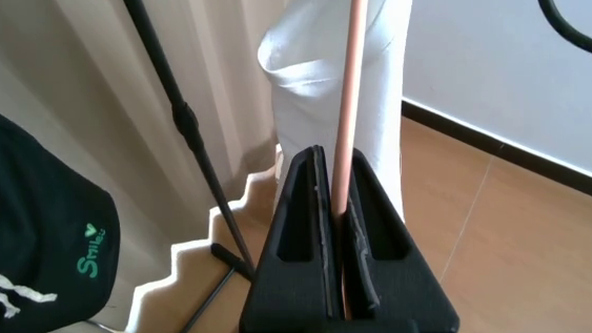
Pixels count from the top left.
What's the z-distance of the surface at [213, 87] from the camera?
98.6 centimetres
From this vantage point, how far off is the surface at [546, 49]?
111.5 centimetres
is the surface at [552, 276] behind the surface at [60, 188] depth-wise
yes
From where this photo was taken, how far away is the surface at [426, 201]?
137.1 centimetres
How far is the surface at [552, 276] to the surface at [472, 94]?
73.4 centimetres
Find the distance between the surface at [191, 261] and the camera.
126.9 centimetres
